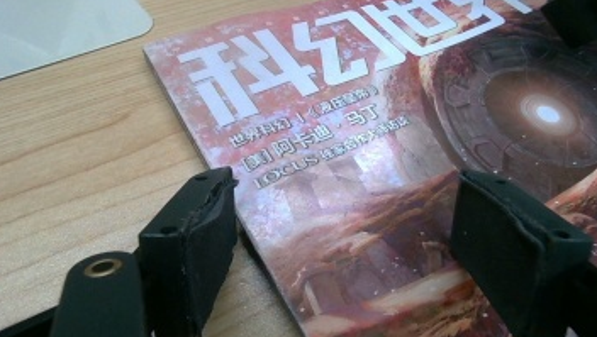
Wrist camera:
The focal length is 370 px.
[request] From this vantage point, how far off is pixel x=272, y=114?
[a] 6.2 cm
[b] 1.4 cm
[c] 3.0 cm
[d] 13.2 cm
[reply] [d] 13.2 cm
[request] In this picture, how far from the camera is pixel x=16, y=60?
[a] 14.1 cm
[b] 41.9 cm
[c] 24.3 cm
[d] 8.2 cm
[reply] [a] 14.1 cm
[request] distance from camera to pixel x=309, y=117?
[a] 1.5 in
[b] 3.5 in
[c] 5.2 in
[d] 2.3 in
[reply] [c] 5.2 in
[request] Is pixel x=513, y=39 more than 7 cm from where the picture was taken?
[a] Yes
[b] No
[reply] [a] Yes
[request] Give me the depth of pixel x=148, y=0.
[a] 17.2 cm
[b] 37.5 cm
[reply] [a] 17.2 cm
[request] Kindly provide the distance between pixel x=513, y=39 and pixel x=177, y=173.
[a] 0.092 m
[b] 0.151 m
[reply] [b] 0.151 m
